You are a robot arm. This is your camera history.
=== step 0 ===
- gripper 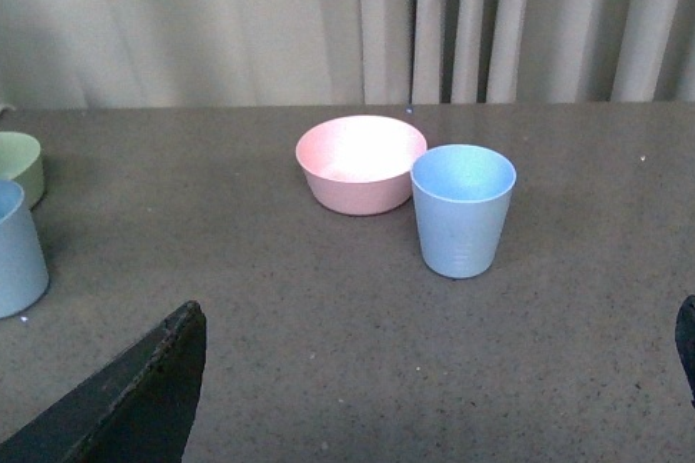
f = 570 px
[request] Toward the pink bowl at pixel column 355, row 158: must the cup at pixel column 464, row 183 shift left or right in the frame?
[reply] Left
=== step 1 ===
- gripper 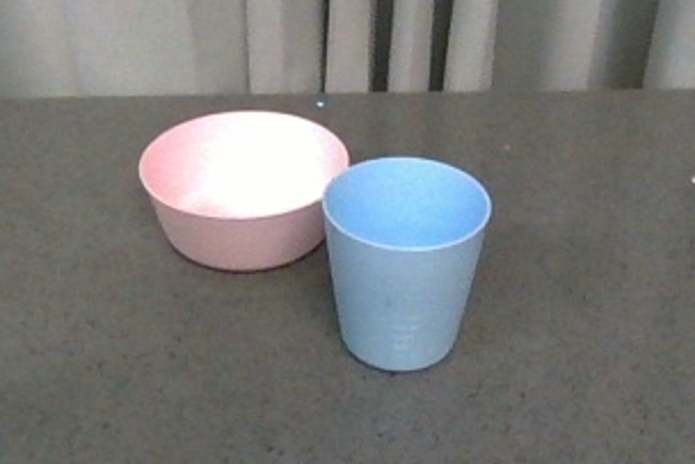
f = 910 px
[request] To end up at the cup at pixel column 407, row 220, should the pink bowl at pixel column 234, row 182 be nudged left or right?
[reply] Right
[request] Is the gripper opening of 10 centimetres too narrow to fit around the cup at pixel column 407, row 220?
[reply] Nope
